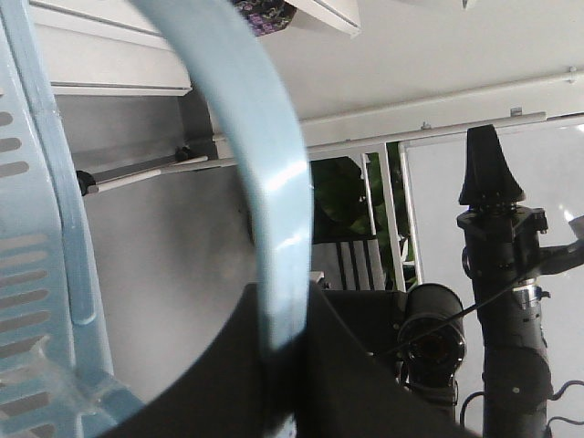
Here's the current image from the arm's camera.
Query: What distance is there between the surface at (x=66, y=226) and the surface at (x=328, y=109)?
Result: Approx. 4.3 feet
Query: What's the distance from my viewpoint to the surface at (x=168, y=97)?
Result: Approx. 5.3 feet
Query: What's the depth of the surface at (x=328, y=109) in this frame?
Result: Approx. 5.0 feet
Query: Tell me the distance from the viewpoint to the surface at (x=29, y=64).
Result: Approx. 0.8 feet
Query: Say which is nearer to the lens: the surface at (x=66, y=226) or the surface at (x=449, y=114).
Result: The surface at (x=66, y=226)
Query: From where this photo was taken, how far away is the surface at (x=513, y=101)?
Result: Approx. 4.4 feet
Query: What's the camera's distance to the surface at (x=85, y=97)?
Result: Approx. 4.1 feet
